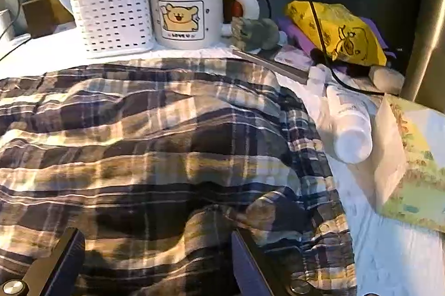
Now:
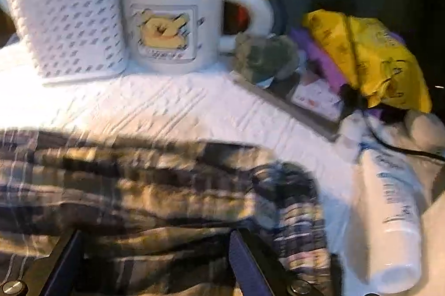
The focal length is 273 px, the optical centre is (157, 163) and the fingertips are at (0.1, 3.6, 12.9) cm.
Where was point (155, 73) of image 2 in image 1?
[175, 49]
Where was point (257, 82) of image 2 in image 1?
[249, 51]
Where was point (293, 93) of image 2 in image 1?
[275, 56]
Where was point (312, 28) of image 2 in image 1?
[291, 16]
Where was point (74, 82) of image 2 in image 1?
[115, 56]
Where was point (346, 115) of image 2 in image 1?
[313, 66]
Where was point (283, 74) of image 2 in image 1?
[267, 45]
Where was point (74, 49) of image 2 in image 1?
[116, 31]
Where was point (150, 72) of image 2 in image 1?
[171, 48]
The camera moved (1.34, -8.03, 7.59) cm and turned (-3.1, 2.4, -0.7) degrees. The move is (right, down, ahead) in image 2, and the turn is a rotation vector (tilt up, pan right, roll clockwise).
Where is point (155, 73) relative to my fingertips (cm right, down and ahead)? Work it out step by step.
In image 1: (175, 49)
Lens distortion: too large to triangulate
Depth by eye: about 24.7 cm
Right of the camera: about -0.2 cm
Down from the camera: about -8.4 cm
Offset = (right, down, depth) - fingertips = (-0.2, -8.4, 24.7) - (0.1, 3.6, 12.9) = (-0.3, -12.0, 11.8) cm
Between the fingers? no
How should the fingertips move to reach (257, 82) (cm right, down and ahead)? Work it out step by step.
In image 1: (249, 51)
Lens distortion: too large to triangulate
Depth by eye: about 21.4 cm
Right of the camera: about 8.5 cm
Down from the camera: about -6.9 cm
Offset = (right, down, depth) - fingertips = (8.5, -6.9, 21.4) - (0.1, 3.6, 12.9) = (8.4, -10.5, 8.5) cm
Between the fingers? no
